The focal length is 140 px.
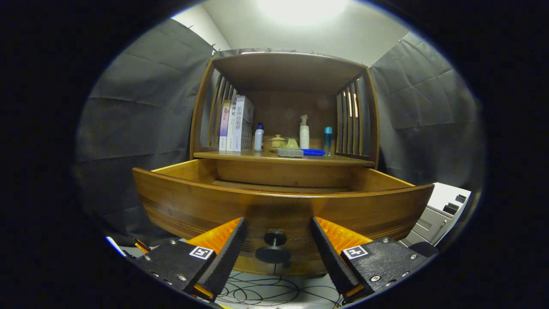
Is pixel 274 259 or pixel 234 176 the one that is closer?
pixel 274 259

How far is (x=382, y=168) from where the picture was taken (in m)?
0.981

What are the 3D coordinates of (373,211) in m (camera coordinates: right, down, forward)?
(0.123, 0.076, 0.138)

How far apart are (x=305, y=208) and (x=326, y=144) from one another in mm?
521

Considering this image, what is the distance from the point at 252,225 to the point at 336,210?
9.7 centimetres

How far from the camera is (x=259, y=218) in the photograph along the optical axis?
0.142m

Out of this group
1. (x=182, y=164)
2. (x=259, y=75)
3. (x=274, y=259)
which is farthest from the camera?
(x=259, y=75)

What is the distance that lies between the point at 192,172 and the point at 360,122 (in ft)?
1.844

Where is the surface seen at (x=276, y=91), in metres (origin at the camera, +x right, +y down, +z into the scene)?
(-0.008, -0.417, 0.665)

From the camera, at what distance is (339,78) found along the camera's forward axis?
0.441 metres

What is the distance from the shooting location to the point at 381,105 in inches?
37.84

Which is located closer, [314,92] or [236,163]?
[236,163]

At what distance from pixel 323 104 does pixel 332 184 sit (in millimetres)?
488

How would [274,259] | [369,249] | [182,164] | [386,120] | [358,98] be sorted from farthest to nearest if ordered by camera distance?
[386,120] > [358,98] > [182,164] > [274,259] > [369,249]

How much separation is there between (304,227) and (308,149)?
16.80 inches

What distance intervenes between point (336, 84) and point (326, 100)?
162 millimetres

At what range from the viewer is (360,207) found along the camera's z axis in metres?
0.137

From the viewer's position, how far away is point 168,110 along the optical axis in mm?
707

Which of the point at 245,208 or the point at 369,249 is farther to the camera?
the point at 245,208

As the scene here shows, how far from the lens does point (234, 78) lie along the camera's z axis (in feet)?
1.649

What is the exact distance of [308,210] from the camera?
0.456ft

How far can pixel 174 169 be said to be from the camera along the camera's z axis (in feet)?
0.810

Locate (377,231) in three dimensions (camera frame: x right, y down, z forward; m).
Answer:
(0.147, 0.121, 0.143)
